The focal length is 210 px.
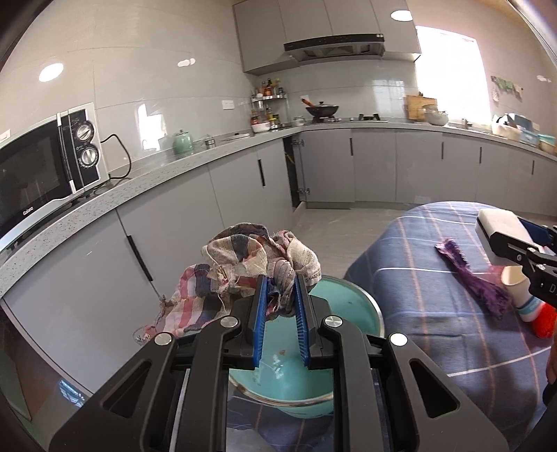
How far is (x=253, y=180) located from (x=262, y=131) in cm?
81.8

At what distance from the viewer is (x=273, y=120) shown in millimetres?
2113

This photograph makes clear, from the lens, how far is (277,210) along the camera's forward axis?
1.376m

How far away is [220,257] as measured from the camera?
5.33 inches

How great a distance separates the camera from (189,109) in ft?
4.164

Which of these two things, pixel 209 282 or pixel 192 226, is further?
pixel 192 226

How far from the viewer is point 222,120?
161.5 centimetres

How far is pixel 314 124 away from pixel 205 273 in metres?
1.816

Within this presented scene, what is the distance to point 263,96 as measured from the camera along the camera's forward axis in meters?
1.937

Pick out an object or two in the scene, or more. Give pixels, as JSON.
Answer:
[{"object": "purple rag", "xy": [470, 275]}, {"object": "white paper cup", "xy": [519, 289]}]

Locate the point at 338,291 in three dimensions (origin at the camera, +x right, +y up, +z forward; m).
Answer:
(0.096, -0.100, 0.323)

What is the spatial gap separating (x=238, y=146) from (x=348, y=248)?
3.171 feet

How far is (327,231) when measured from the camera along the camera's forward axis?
1643 mm

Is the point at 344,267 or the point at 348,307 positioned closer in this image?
the point at 348,307

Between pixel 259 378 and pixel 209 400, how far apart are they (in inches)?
14.63

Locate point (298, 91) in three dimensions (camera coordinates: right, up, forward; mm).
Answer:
(213, 1500, 1999)

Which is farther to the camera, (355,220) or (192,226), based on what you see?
(355,220)

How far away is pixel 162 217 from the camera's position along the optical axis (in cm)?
56.4
